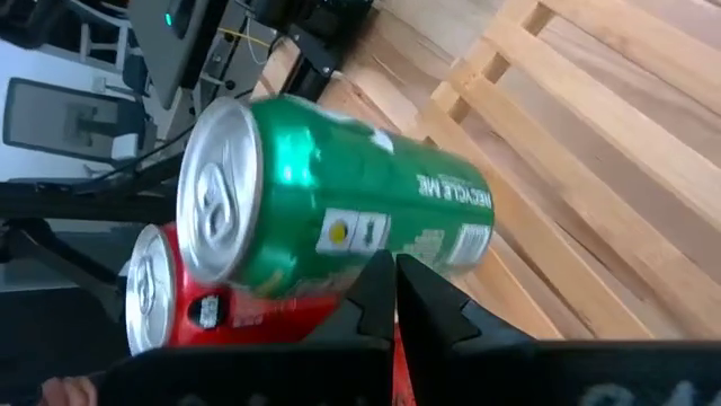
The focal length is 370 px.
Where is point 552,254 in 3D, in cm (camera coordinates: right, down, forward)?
(8.1, 2.3, 15.8)

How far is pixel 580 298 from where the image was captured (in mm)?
150

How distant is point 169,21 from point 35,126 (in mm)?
2348

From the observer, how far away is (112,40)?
8.269 feet

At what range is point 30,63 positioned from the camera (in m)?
2.402

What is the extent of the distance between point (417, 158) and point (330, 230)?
4.9cm

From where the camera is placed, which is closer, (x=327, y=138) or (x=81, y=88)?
(x=327, y=138)

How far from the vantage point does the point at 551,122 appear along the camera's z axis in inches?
6.52

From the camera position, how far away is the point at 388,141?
12.6 centimetres

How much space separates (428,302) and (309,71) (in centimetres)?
53.7

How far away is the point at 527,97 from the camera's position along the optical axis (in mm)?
173

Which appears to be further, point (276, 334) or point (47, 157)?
point (47, 157)

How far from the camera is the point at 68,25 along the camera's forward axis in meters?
2.502

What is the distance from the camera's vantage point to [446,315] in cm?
6.7

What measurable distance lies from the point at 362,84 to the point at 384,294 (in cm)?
44.9

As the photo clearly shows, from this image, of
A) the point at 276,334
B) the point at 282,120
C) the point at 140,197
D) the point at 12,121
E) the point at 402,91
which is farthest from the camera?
the point at 12,121

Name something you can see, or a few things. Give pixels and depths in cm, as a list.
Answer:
- slats [586,103]: 15.4 cm
- red can [227,310]: 13.2 cm

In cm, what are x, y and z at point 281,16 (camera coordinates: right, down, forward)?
(-10.7, -23.1, 45.0)
